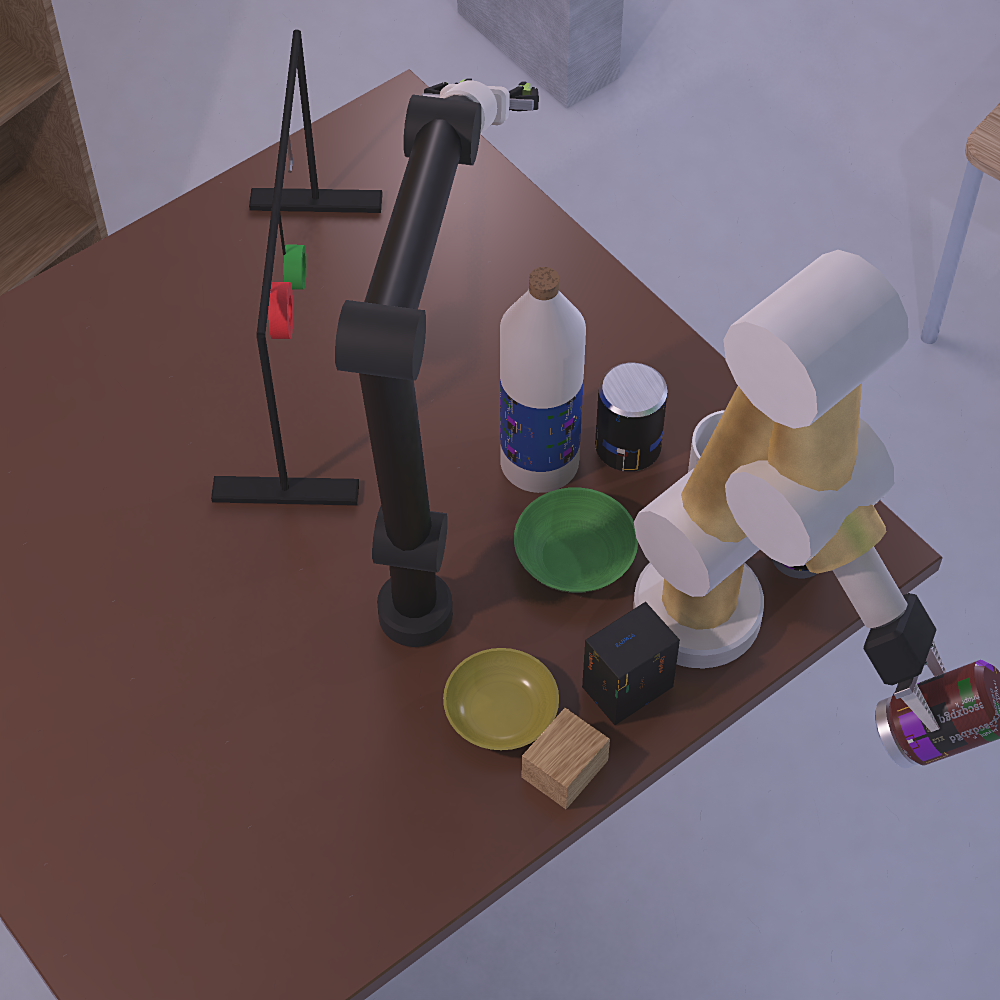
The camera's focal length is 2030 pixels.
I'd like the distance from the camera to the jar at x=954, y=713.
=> 1.83 meters
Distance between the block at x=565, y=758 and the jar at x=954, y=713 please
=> 0.39 meters
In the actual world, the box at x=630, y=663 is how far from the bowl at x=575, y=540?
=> 0.23 meters
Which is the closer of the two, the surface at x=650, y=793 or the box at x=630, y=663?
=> The box at x=630, y=663
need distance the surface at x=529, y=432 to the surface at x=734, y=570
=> 0.29 meters
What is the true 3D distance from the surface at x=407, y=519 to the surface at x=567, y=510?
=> 0.32 meters
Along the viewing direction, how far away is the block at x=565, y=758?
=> 2.00 meters
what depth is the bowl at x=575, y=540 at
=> 2.20 meters
